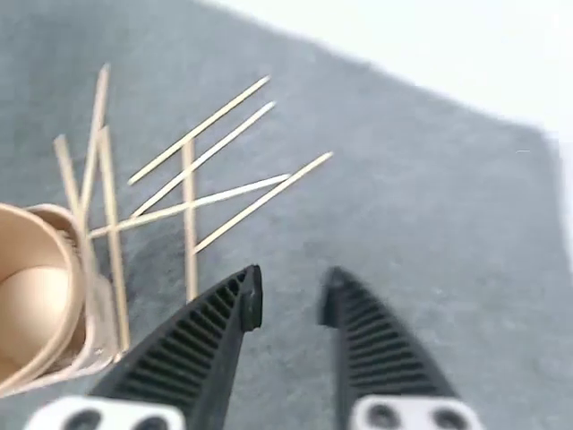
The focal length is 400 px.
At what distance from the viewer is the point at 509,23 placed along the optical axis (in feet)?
1.524

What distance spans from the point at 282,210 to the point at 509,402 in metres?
0.297

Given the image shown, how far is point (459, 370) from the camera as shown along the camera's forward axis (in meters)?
0.401

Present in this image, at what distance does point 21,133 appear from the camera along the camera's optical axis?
35.2cm

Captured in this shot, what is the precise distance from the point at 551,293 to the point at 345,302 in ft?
1.531

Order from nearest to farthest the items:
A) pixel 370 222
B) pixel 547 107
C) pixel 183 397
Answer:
pixel 183 397 < pixel 370 222 < pixel 547 107

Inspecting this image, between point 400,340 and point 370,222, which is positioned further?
point 370,222

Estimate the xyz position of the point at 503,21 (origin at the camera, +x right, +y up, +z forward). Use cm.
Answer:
(24.1, 22.3, 46.3)

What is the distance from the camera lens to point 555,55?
49.4cm

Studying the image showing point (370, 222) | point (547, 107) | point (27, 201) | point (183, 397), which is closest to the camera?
point (183, 397)

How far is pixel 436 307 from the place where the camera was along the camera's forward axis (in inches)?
16.50

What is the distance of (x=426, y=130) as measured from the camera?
0.513 metres

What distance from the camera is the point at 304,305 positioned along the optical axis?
0.376 meters

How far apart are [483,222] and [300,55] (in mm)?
298

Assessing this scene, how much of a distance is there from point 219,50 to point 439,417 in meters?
0.456

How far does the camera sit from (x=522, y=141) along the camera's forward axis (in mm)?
561

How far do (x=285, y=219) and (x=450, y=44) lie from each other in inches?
12.08

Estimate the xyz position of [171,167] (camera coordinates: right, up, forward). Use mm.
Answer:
(-115, 47, 383)

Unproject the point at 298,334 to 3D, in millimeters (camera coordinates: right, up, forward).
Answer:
(5, -106, 364)

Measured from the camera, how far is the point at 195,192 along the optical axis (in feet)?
1.254

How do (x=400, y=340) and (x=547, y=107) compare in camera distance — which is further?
(x=547, y=107)

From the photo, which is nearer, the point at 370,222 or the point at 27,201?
the point at 27,201

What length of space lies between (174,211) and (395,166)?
25.8cm
